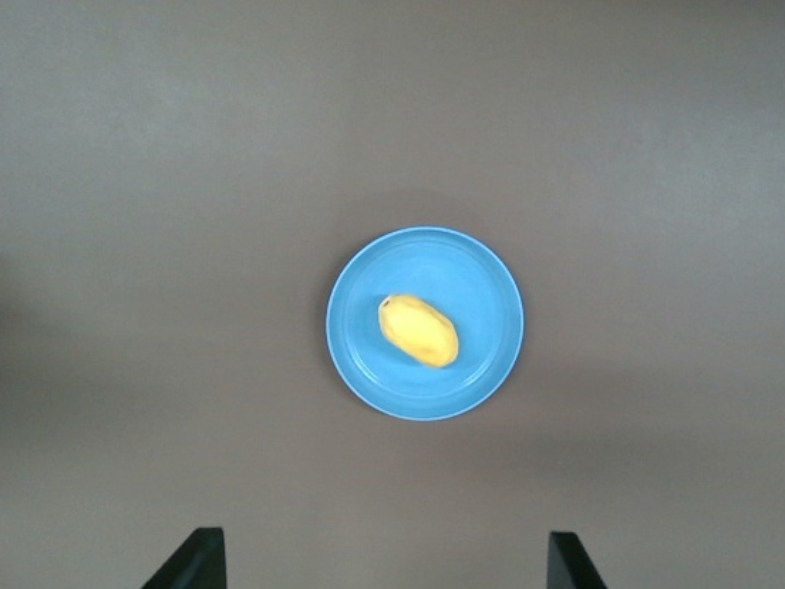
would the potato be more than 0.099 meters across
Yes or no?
no
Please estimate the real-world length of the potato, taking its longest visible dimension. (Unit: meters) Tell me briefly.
That's around 0.087 meters.
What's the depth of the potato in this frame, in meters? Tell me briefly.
It's 0.516 meters away.
